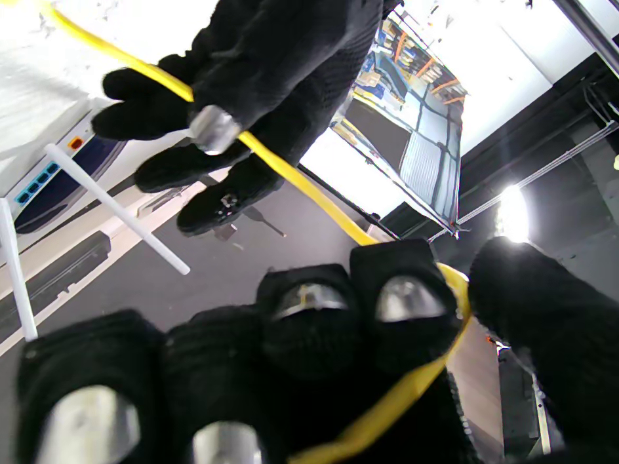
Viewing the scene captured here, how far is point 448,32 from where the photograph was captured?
12.106 feet

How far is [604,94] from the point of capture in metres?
3.697

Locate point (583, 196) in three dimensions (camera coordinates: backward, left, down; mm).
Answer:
(-3409, -2731, -349)

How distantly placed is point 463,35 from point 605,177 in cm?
201.6

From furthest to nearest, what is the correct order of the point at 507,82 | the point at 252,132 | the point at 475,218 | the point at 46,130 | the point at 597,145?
the point at 475,218
the point at 507,82
the point at 597,145
the point at 46,130
the point at 252,132

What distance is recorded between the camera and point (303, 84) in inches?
7.04

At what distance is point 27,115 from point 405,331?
42.7 centimetres

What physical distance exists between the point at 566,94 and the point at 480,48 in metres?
1.157

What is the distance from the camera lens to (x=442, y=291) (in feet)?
0.233

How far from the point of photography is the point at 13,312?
1.720 feet

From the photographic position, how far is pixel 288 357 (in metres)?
0.069

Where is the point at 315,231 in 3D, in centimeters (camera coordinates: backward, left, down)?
(-102.0, -2.0, -0.2)

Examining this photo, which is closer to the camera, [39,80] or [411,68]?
[39,80]

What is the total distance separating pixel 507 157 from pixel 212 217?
199.37 inches

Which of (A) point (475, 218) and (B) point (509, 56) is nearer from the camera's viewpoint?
(B) point (509, 56)

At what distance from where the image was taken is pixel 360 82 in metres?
2.127

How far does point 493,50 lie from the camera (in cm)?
374.8

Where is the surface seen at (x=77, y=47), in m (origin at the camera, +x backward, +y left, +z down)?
(-0.348, 0.219, -0.175)

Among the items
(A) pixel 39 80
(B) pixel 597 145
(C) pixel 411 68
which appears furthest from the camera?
(B) pixel 597 145

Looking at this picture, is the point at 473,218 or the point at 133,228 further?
the point at 473,218

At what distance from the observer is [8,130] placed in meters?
0.347

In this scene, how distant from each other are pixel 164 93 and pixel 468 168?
513.0cm
